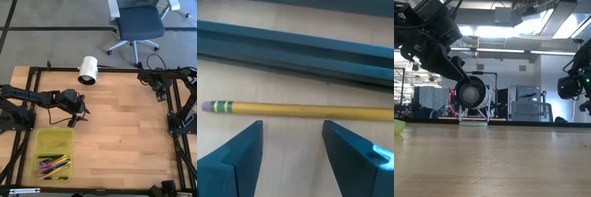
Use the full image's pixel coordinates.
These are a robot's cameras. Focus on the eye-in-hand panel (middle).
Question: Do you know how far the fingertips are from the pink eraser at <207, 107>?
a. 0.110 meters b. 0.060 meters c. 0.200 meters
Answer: b.

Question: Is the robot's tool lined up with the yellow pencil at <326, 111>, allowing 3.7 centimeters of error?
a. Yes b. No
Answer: a.

